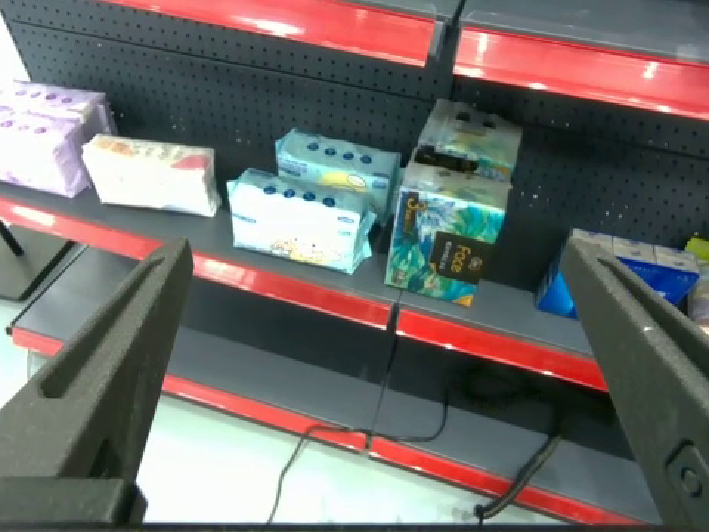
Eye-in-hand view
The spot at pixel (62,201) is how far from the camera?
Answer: 80 centimetres
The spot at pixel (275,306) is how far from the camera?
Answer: 113 centimetres
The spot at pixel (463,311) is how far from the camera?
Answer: 72 centimetres
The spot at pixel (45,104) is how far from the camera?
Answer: 83 centimetres
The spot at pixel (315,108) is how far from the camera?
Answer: 83 centimetres
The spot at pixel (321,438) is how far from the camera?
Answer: 98 centimetres
